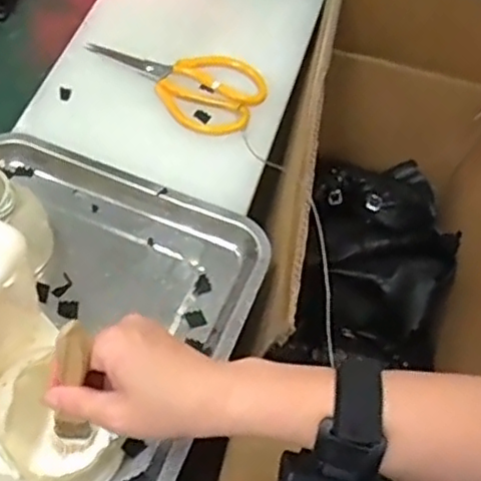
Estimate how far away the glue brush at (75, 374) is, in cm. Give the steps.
Opposite edges: (72, 320), (73, 439)
True span across the view ≈ 7.2 cm
Apparent span = √((73 - 72)² + (439 - 320)²) = 119 px
Focal length ≈ 660 px
Depth = focal length × true span / apparent span = 660 × 7.2 / 119 = 39.9 cm
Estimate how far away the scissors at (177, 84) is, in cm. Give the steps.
Opposite edges: (93, 53), (256, 69)
True span across the view ≈ 16.9 cm
Apparent span = √((256 - 93)² + (69 - 53)²) = 164 px
Depth = focal length × true span / apparent span = 660 × 16.9 / 164 = 68.0 cm
